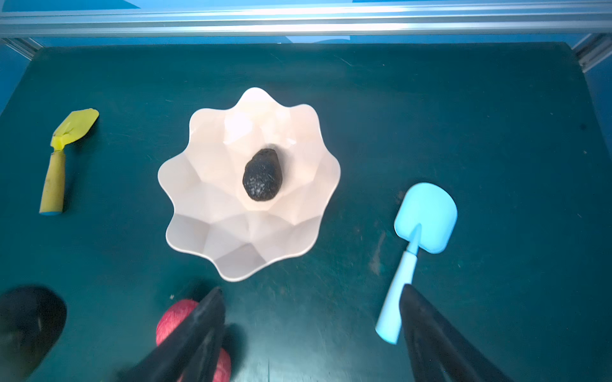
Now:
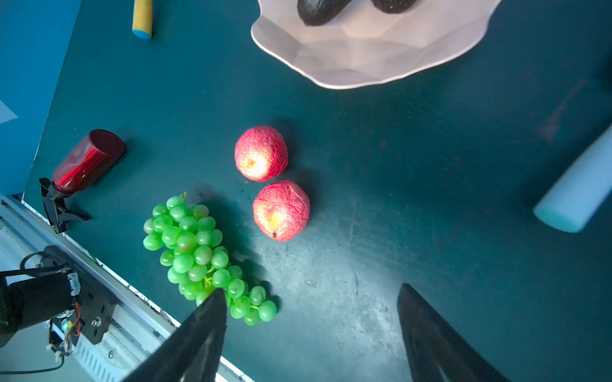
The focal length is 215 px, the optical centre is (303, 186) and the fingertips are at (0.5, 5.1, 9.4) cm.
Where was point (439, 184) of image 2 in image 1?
[324, 317]
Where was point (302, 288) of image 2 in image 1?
out of view
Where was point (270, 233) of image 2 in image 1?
out of view
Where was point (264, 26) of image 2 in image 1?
[177, 223]
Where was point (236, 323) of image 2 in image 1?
out of view
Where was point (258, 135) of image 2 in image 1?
[177, 318]
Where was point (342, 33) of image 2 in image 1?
[242, 207]
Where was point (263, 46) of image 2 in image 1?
[176, 248]
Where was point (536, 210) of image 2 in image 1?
[377, 328]
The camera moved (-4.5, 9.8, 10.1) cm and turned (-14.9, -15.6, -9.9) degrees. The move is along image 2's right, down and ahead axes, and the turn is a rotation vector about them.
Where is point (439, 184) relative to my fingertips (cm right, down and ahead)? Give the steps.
In image 1: (324, 317)
Lens distortion: small
Without the rotation = (324, 317) rotated by (14.9, 15.6, 9.9) degrees = (363, 260)
Shift in x = 363 - 439 = -76 px
Pixels from centre = 363 - 303 = 60 px
Depth = (focal length * move right - pixels from centre * move ahead) / shift = (215 * (-4.5) - 60 * 10.1) / (-76) = (-967.5 - 606) / (-76) = -1573.5 / (-76) = 20.7 cm
Right of the camera = (x - centre x) * depth / focal length = (439 - 303) * 20.7 / 215 = 13.1 cm
Down from the camera = (y - centre y) * depth / focal length = (184 - 186) * 20.7 / 215 = -0.2 cm
From the fingertips = (right, down, depth) - fingertips = (13.1, -0.2, 20.7) - (0.5, 5.1, 9.4) = (12.6, -5.3, 11.3) cm
Would closing now pinch that exact spot? no
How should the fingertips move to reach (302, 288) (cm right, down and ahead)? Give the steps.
In image 1: out of view, so can't triangulate
Depth: about 24.4 cm
Right of the camera: about -0.1 cm
Down from the camera: about 10.8 cm
From the fingertips = (right, down, depth) - fingertips = (-0.1, 10.8, 24.4) - (0.5, 5.1, 9.4) = (-0.6, 5.7, 15.0) cm
Would closing now pinch that exact spot? no
